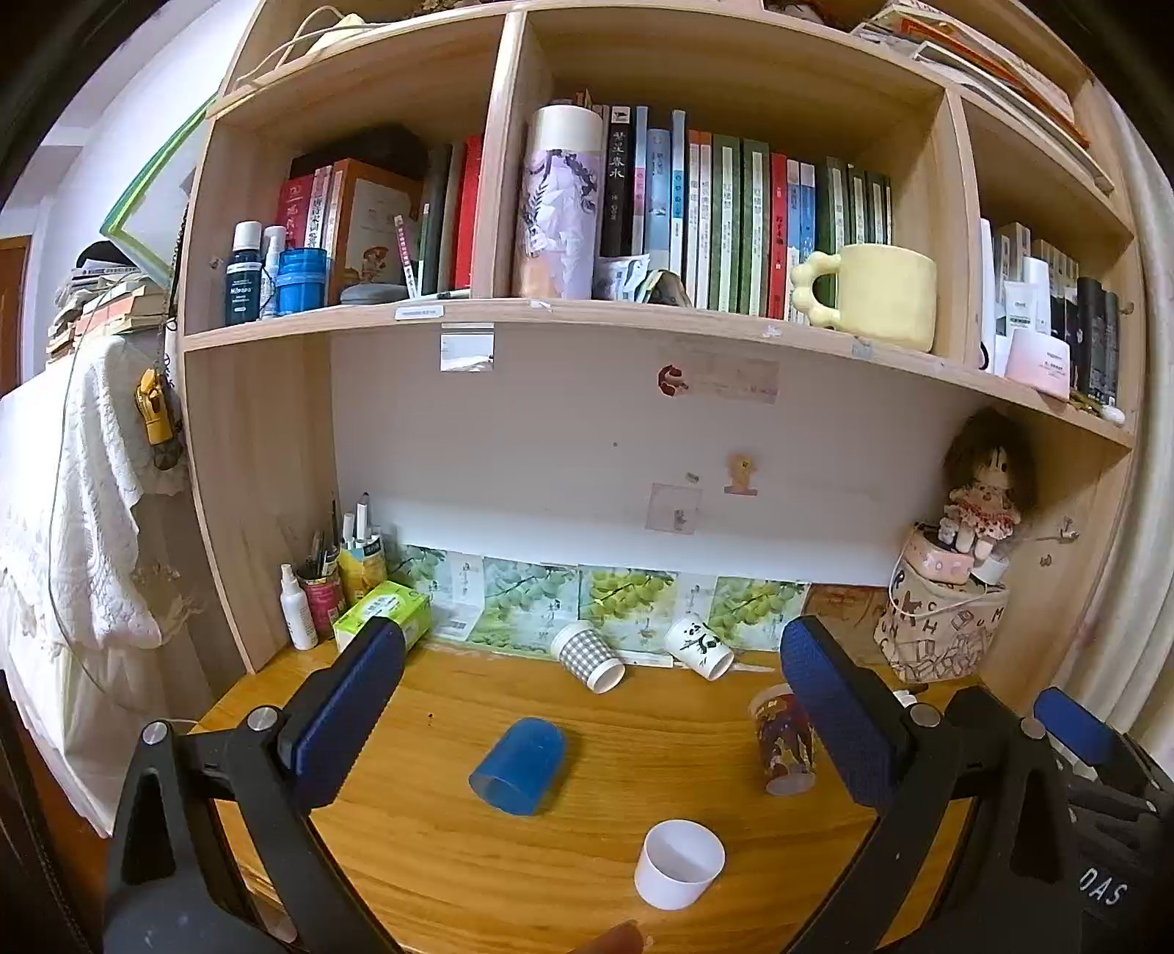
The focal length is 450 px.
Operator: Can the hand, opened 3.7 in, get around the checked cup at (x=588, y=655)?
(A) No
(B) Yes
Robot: (B)
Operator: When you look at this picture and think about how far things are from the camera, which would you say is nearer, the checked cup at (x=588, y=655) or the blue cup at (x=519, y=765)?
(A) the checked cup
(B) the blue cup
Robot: (B)
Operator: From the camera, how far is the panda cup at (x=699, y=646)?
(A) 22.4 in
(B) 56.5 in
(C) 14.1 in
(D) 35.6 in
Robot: (A)
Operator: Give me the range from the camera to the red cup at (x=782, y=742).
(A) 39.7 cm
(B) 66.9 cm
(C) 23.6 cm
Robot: (A)
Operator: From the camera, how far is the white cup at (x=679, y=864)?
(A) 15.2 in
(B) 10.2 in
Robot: (B)
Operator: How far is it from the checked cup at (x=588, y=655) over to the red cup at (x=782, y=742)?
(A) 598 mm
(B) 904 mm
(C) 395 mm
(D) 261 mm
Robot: (D)
